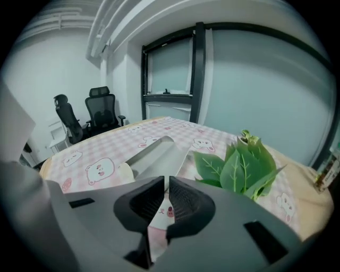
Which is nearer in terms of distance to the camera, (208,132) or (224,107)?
(208,132)

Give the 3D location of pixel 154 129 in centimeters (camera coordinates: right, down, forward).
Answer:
(-6.9, -3.6, 38.8)

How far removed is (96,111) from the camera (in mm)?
1037

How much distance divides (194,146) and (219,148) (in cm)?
9.2

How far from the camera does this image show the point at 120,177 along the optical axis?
152 mm

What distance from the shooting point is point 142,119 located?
140.3cm

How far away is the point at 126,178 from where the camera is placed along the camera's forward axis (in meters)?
0.152

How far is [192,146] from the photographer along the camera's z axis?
0.262 metres

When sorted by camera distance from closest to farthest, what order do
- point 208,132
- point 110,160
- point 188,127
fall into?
point 110,160 < point 208,132 < point 188,127

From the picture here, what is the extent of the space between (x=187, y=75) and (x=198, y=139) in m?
0.864

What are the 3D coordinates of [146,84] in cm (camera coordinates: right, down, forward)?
(-35.5, -85.0, 113.6)

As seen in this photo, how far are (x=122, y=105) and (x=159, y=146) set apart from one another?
1359 millimetres

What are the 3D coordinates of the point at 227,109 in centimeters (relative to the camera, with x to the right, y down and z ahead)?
(58.3, -26.9, 67.0)

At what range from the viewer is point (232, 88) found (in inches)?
22.18

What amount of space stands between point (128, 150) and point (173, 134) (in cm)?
18.7

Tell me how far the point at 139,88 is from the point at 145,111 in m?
0.409

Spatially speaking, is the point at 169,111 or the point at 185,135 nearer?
the point at 185,135

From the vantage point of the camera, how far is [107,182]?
0.134 meters

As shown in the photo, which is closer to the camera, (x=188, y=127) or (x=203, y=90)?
(x=188, y=127)

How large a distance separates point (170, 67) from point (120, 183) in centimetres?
122.9

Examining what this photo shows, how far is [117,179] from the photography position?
145 millimetres

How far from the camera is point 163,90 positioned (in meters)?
1.047

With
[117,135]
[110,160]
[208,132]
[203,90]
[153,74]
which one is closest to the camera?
[110,160]
